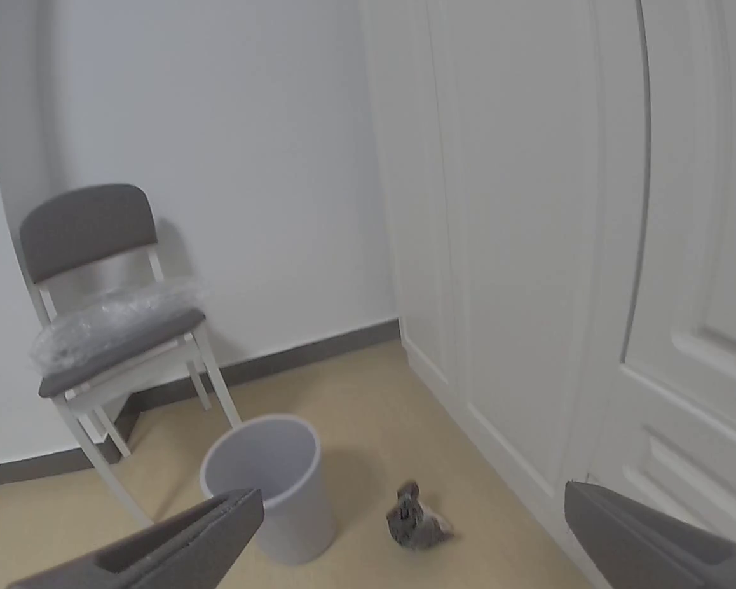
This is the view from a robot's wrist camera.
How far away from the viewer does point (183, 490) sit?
roughly 74.6 cm

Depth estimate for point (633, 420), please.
roughly 27.2 cm

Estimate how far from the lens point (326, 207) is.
roughly 114.2 cm

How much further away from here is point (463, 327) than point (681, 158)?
roughly 47.4 cm

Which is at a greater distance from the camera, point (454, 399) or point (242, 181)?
point (242, 181)

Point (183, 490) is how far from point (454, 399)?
roughly 78.0 cm

